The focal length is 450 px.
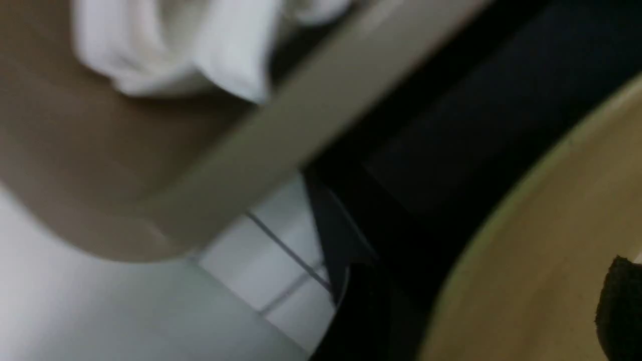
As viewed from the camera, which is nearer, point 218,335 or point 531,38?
point 531,38

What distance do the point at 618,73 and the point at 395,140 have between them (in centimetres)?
7.4

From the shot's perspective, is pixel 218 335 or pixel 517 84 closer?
pixel 517 84

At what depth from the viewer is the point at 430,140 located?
16.4cm

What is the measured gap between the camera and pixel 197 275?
19.7 cm

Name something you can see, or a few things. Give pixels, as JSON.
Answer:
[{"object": "bowl", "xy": [526, 275]}]

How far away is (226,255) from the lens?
0.631ft

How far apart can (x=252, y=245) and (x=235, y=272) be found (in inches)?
0.60

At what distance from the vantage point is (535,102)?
0.154 meters

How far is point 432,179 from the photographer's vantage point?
0.168 meters

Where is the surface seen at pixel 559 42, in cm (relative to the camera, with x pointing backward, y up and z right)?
(-14.8, 4.6, 7.6)

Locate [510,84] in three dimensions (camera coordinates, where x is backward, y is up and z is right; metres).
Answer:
(-0.154, 0.034, 0.063)

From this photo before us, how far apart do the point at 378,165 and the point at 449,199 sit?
1.15 inches

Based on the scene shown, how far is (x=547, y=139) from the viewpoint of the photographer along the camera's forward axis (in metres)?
0.157

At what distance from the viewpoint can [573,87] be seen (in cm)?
15.1

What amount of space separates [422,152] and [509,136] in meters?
0.030

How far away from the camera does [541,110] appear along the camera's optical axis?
6.10 inches
